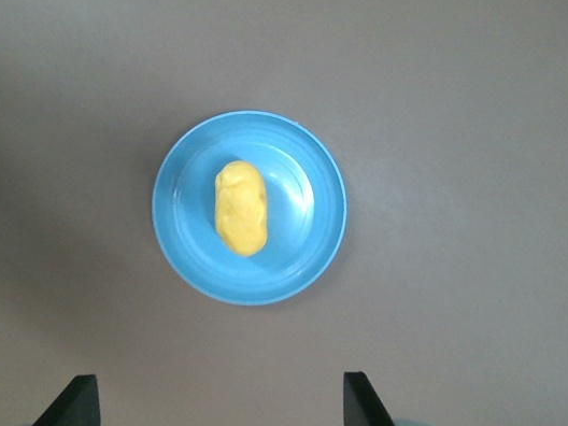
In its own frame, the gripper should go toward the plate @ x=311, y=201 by 77 mm to the right and 57 mm up.
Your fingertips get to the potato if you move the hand 5 mm to the right, 52 mm up and 231 mm forward.
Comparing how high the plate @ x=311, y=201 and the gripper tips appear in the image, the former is higher.
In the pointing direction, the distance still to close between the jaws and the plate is 271 mm.
